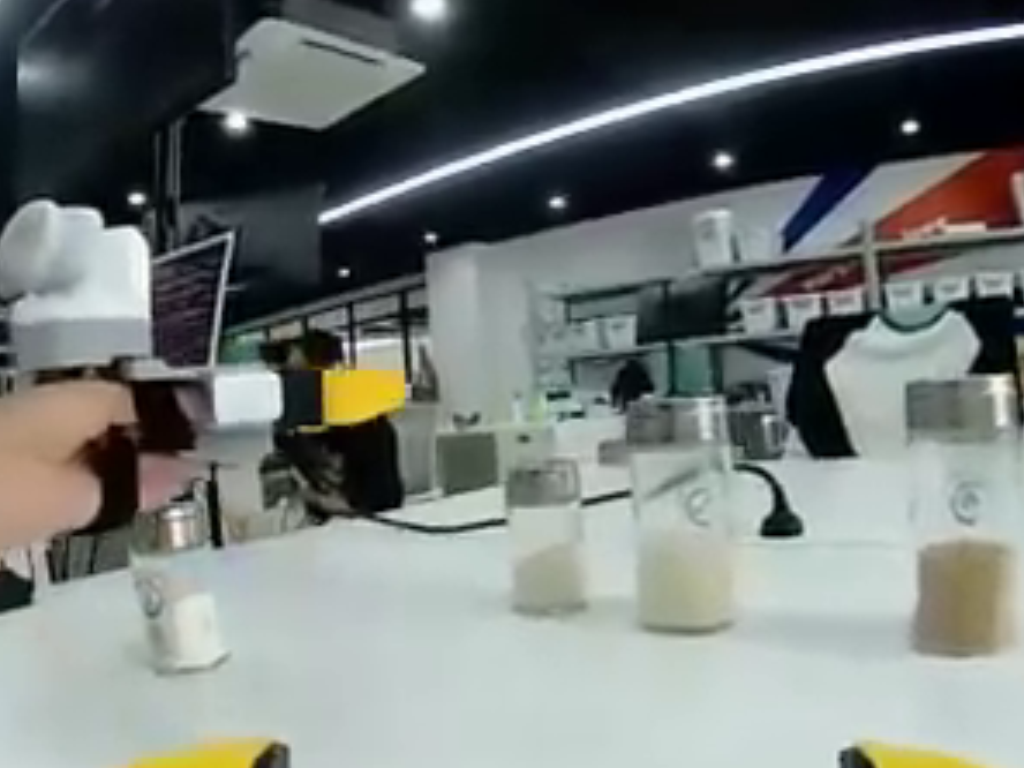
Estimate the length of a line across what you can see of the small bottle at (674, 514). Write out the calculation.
Real size ~ 4.8 cm
Endpoints: (635, 517), (729, 512)
Apparent size = sqrt((729 - 635)**2 + (517 - 512)**2) = 94 px
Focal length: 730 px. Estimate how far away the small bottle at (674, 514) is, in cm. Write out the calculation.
Depth = focal length * real size / apparent size = 730 * 4.8 / 94 = 37.3 cm
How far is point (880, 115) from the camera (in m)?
4.574
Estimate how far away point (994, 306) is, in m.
1.046
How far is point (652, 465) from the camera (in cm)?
36.9
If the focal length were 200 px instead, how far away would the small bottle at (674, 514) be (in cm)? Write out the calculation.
Depth = focal length * real size / apparent size = 200 * 4.8 / 94 = 10.2 cm
